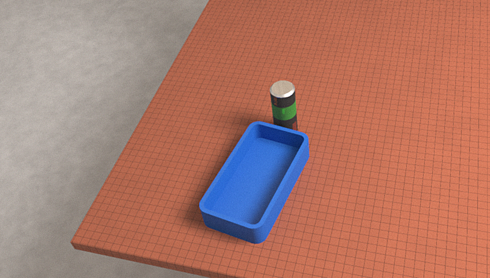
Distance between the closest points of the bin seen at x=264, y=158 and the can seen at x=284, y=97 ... 0.009 meters
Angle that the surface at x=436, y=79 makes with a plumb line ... 90°
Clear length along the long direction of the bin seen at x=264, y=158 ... 0.243 meters
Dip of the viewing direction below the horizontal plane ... 46°
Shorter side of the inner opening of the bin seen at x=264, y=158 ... 0.121 meters
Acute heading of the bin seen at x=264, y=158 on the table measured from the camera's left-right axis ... 64°
